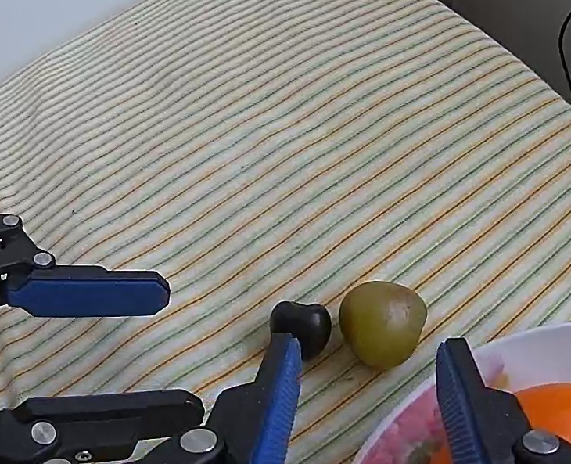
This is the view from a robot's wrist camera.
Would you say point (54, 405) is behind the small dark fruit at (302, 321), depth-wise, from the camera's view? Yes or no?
No.
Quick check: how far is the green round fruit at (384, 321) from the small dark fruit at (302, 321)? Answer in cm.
The distance is about 3.1 cm.
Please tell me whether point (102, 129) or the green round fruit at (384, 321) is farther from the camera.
Point (102, 129) sits farther back.
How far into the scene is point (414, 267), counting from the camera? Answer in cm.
Depth: 20.2 cm.
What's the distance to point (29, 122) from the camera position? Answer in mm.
Point (29, 122) sits about 291 mm away.
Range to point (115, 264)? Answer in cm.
It's about 22.3 cm away.
